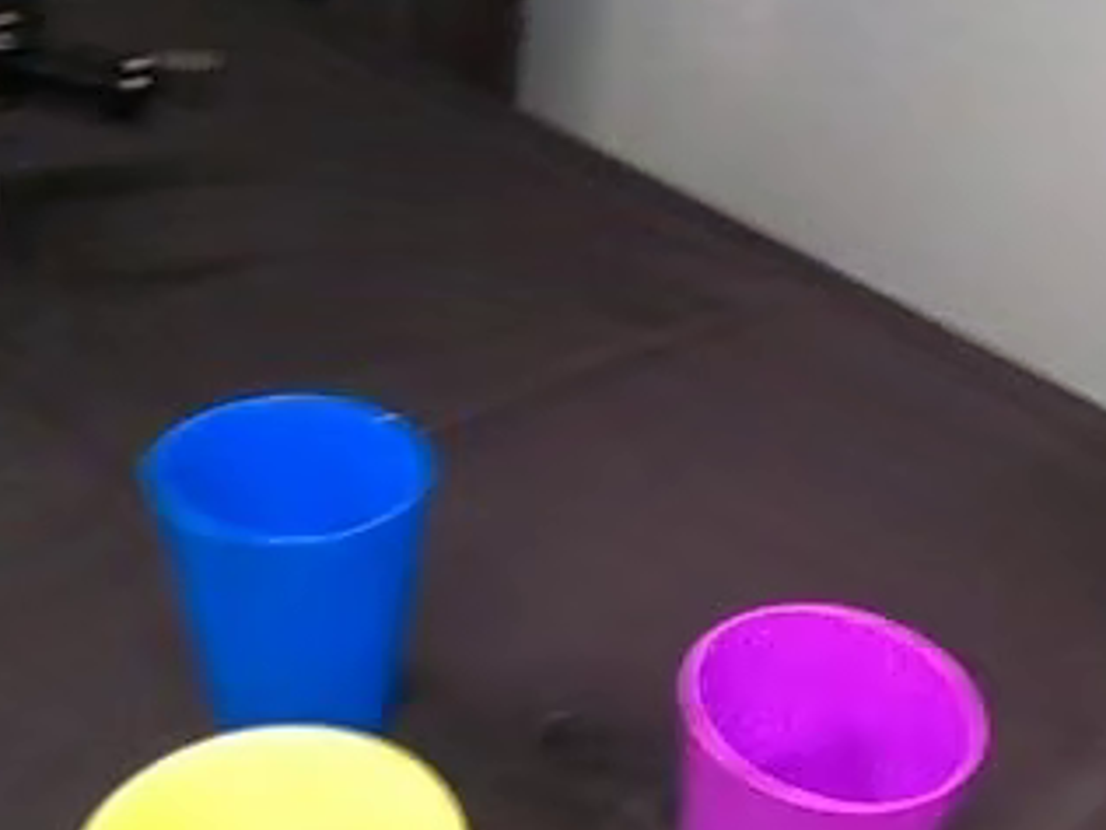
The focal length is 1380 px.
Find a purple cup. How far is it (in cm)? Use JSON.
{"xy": [838, 730], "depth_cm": 33.1}
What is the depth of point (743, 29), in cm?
99.6
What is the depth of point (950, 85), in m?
0.893
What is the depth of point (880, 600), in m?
0.460
